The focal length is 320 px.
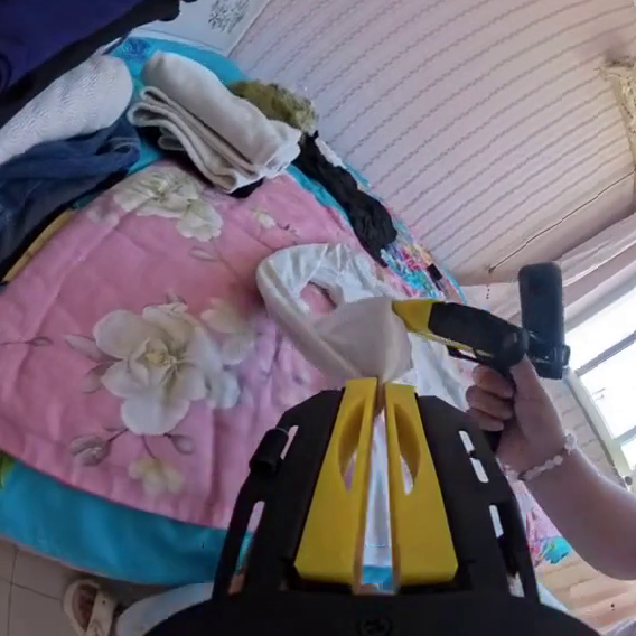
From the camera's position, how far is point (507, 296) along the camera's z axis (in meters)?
2.435

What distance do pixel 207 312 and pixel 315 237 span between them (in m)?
0.434

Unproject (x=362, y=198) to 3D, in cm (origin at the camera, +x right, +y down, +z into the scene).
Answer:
(17.4, -52.0, 133.3)

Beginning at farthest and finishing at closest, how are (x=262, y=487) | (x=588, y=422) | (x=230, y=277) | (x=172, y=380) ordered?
(x=588, y=422)
(x=230, y=277)
(x=172, y=380)
(x=262, y=487)

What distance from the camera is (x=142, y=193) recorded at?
16.13 inches

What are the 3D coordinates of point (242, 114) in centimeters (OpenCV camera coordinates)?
(-14.6, -36.0, 50.7)

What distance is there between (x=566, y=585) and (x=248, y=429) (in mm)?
2353

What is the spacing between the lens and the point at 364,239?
1.066 meters

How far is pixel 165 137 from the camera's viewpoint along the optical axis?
520 mm

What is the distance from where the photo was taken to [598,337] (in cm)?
201.1

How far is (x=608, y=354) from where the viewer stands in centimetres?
185.5

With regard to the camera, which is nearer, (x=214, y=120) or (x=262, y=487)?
(x=262, y=487)

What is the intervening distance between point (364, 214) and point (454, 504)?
1.236 metres

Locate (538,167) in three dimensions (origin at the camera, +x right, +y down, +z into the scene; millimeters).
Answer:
(1604, -1267, 1943)

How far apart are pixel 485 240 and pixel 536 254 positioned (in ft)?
1.862

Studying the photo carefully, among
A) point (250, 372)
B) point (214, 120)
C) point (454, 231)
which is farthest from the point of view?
point (454, 231)

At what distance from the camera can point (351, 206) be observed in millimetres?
1133

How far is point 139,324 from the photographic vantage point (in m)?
0.286

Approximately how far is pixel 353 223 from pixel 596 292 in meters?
2.470

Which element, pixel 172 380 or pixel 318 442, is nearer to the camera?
pixel 318 442

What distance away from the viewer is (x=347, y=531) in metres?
0.060

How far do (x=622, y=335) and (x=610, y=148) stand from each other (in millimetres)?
1628

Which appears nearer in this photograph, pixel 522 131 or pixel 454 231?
pixel 522 131
